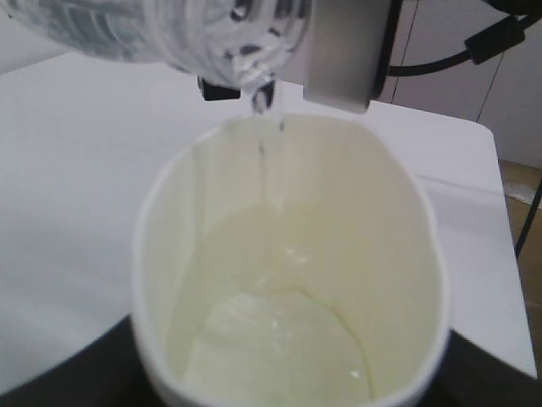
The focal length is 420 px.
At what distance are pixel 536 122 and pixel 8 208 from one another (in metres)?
2.039

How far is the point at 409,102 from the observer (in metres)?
2.036

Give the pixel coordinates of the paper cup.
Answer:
[288, 254]

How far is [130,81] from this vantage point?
0.557m

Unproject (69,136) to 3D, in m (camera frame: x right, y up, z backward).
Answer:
(-0.202, 0.053, -0.419)

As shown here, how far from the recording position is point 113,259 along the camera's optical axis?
0.283 m

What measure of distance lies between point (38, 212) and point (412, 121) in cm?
42.7

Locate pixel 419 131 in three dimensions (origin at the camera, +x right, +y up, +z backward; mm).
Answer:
(181, 70, -510)

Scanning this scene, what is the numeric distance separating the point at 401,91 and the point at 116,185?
6.224 feet

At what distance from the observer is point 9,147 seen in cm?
39.0

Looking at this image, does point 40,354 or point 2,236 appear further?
point 2,236

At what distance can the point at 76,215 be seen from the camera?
0.316 metres

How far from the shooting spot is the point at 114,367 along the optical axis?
0.072m

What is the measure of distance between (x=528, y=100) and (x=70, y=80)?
186.0cm

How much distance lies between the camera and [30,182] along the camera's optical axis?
345 mm

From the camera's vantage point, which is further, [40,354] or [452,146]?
[452,146]

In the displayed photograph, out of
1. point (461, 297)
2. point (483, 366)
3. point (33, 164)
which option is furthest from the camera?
point (33, 164)

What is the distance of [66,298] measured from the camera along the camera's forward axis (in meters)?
0.252
